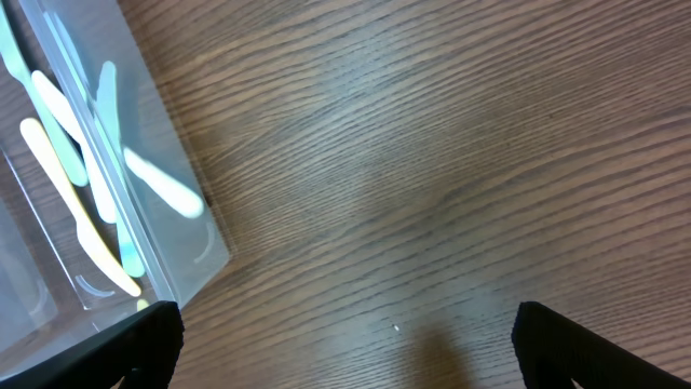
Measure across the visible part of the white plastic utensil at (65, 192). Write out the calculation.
True span ≈ 17.0 cm
Opposite edges: (22, 121), (126, 292)
Span in the image = √((126 − 22)² + (292 − 121)²) = 200 px
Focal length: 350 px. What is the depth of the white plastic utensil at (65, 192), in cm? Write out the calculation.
Distance from the camera = focal length × true span / span in the image = 350 × 17.0 / 200 = 29.8 cm
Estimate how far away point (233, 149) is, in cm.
28.0
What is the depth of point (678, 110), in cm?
22.8
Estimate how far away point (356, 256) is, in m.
0.278
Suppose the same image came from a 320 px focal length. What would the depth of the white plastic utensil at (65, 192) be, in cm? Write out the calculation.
Distance from the camera = focal length × true span / span in the image = 320 × 17.0 / 200 = 27.2 cm
